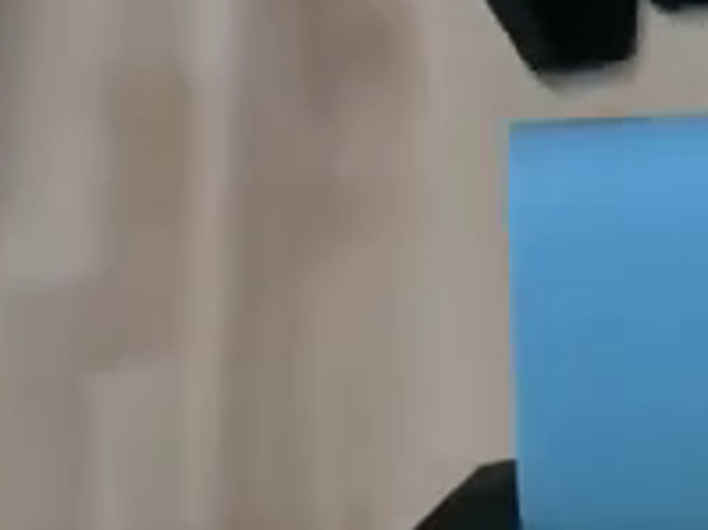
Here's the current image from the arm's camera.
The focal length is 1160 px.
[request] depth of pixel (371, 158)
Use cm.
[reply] Roughly 33.7 centimetres.
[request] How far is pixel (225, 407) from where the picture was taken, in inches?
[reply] The depth is 13.7 inches.
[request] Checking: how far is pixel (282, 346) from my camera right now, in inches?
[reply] Close to 13.4 inches.
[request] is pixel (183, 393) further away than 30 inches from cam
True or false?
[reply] False.
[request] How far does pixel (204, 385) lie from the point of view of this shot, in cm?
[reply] Maybe 35.6 centimetres.
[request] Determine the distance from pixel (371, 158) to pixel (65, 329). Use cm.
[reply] Just about 12.8 centimetres.
